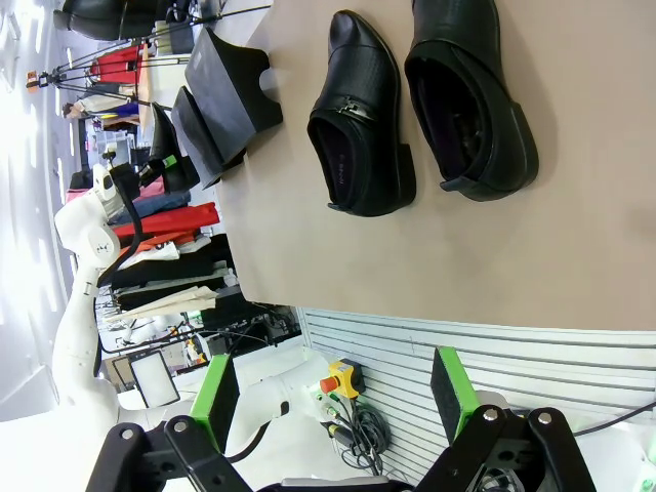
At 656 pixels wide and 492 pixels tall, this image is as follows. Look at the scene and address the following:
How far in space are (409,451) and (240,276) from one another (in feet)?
2.285

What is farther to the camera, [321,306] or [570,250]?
[321,306]

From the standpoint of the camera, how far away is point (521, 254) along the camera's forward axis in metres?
0.328

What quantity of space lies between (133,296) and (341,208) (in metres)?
1.852

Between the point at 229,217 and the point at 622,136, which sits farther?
the point at 229,217

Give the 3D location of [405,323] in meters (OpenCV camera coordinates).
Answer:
(0.154, 0.140, 0.720)

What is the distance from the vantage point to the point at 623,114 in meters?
0.207

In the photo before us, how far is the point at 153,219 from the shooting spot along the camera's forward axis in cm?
189.7

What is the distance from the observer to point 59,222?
0.674 meters

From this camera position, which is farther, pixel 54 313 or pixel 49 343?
pixel 54 313

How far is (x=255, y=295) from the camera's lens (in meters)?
1.033

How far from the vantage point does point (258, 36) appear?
668 millimetres

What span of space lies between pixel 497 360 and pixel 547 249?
30.2 cm

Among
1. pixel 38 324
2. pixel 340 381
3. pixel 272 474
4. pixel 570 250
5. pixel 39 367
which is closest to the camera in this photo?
pixel 570 250

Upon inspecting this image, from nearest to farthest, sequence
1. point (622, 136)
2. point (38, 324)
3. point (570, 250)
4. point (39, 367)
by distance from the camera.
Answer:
point (622, 136)
point (570, 250)
point (39, 367)
point (38, 324)

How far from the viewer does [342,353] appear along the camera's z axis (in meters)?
0.968

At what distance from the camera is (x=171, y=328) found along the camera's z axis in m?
3.067

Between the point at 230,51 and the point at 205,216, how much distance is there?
1620mm

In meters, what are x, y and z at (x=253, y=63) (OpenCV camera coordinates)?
(-0.140, -0.360, 0.638)

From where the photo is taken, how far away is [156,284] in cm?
194.9

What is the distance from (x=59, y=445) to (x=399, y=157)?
144.7 centimetres

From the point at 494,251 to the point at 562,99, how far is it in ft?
0.548

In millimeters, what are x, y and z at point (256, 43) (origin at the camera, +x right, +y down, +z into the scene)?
(-147, -435, 684)
